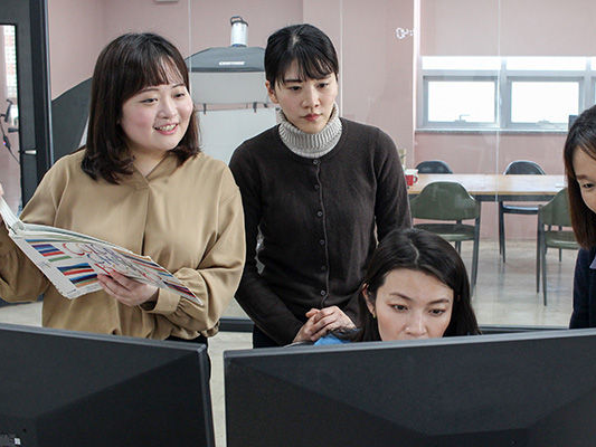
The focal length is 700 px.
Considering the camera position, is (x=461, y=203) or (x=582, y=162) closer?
(x=582, y=162)

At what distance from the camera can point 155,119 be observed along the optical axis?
1415mm

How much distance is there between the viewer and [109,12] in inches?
160

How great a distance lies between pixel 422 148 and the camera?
3.92m

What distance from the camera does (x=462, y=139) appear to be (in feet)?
12.7

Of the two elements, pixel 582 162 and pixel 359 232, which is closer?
pixel 582 162

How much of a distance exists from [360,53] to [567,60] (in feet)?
3.72

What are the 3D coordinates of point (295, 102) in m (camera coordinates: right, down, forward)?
(0.00, -0.28, 1.62)

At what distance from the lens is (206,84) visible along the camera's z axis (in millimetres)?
3904

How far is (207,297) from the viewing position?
1390 millimetres

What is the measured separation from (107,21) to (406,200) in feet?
9.37

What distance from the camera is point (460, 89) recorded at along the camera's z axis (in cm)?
384

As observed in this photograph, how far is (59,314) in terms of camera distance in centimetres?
141

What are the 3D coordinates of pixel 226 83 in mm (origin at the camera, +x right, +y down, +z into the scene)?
(-392, -772, 3867)

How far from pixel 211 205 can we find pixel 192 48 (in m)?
2.70

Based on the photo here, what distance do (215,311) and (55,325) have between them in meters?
0.31

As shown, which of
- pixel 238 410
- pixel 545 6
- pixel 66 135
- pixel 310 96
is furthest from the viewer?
pixel 66 135

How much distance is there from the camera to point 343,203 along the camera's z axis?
1724 mm

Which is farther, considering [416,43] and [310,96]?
[416,43]

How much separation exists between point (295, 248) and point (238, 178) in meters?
0.23

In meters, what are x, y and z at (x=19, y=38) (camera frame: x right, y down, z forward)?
(-1.79, -1.19, 4.62)

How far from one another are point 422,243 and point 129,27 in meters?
3.09

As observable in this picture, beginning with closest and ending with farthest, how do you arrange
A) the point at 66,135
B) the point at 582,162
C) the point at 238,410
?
the point at 238,410
the point at 582,162
the point at 66,135
